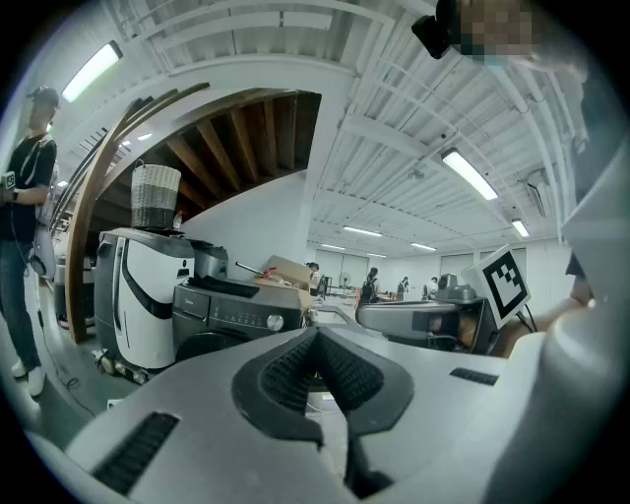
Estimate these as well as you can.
Operator: Who is nearer to the camera, the spot at <353, 150> or the spot at <372, 173>?
Robot: The spot at <353, 150>
Operator: The spot at <189, 290> is how far from the camera?
Robot: 0.52 meters
Operator: How much extra depth does the spot at <330, 157> have over the spot at <186, 329>?
Robot: 1.10 meters
Operator: In this picture, how far from the camera is the spot at <242, 191>?
Robot: 1.87 meters
Operator: Tell me how far it is between the spot at <189, 290> and the spot at <330, 157>.
Robot: 1.86 meters
